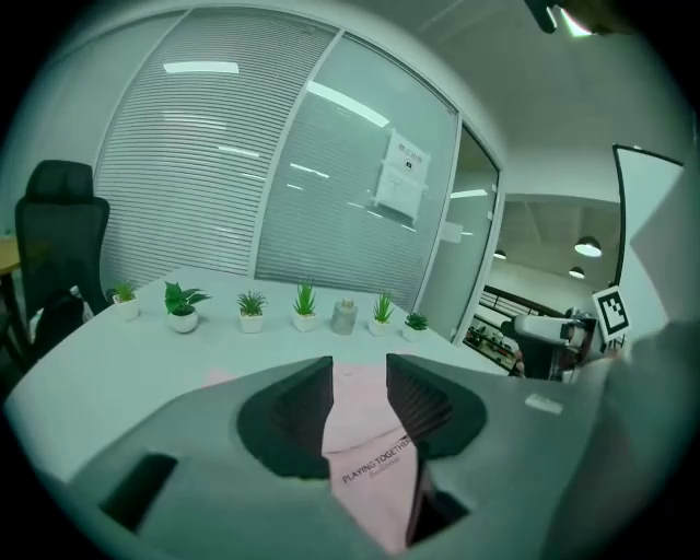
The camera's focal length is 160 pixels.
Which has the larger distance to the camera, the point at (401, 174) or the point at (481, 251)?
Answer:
The point at (481, 251).
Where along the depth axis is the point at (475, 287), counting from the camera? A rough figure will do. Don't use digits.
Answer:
One thousand six hundred fifty-four millimetres.
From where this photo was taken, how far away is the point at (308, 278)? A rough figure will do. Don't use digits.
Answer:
Eight hundred thirty-five millimetres.
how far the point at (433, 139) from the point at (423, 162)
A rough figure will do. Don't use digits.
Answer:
Two hundred forty-seven millimetres.
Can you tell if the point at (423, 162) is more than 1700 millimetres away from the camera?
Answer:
No.
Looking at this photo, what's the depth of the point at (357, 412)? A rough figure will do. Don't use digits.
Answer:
Two hundred two millimetres.
